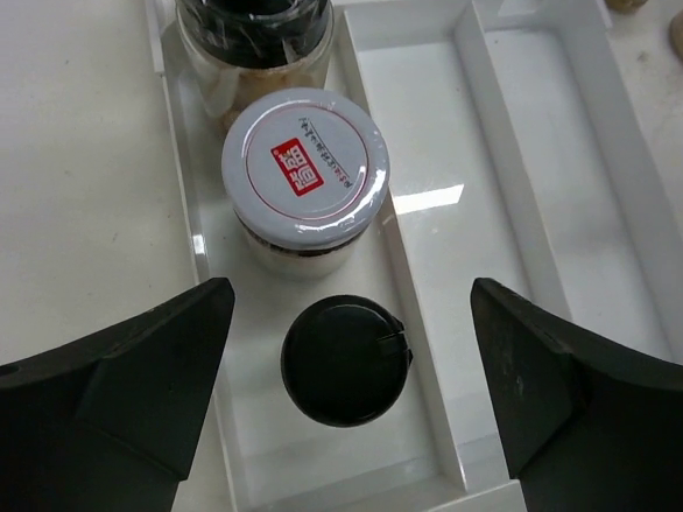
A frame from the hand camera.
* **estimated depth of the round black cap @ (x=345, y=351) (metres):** 0.142
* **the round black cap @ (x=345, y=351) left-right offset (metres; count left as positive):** +0.001
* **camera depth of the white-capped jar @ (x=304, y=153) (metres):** 0.166
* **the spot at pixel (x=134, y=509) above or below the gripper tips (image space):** below
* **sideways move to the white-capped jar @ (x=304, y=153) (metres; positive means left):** +0.017
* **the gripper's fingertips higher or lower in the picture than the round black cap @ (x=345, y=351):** higher
